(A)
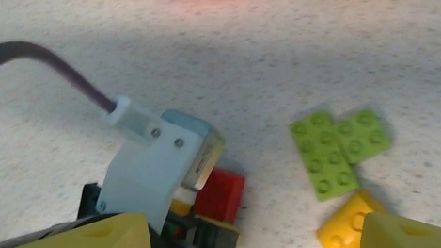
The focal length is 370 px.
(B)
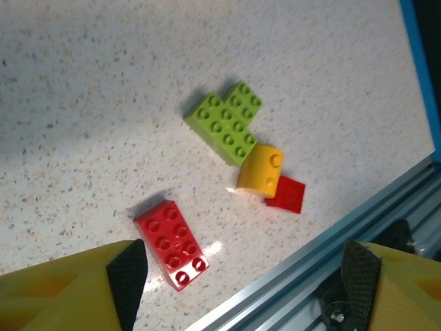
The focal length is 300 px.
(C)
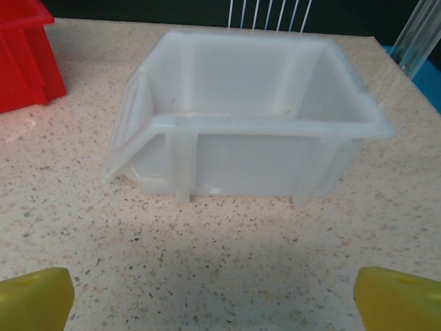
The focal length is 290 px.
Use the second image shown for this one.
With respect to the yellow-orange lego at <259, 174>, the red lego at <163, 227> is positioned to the left in the frame.
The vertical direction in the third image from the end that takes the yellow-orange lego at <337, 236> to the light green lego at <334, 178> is up.
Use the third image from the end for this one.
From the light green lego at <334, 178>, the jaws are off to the left as seen in the photo.
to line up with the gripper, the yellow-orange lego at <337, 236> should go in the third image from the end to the left.
